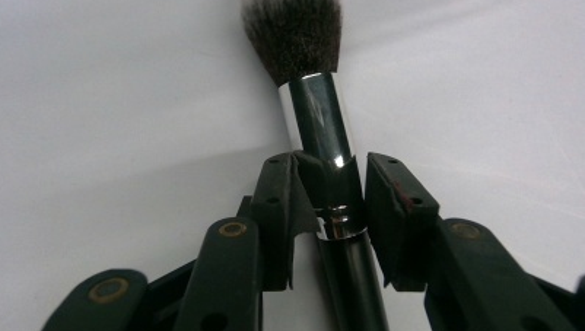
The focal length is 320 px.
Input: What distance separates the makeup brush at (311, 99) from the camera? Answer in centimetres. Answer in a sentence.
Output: The distance between the lens and the makeup brush at (311, 99) is 8.4 cm.
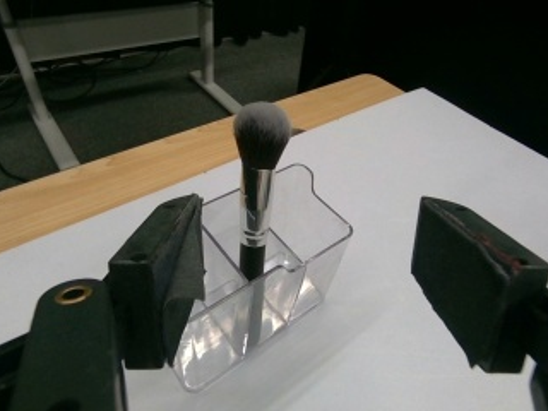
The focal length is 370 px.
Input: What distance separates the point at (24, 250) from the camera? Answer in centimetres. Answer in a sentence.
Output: The distance between the lens and the point at (24, 250) is 30.1 cm.
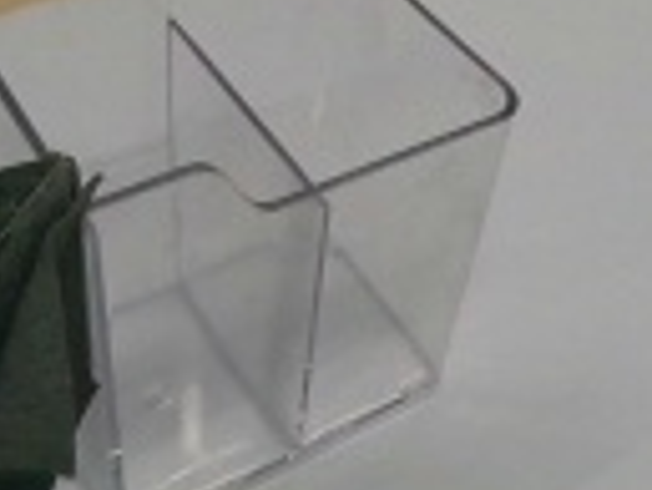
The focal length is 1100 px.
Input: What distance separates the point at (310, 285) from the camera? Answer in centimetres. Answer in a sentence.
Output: The distance between the lens and the point at (310, 285) is 19.8 cm.
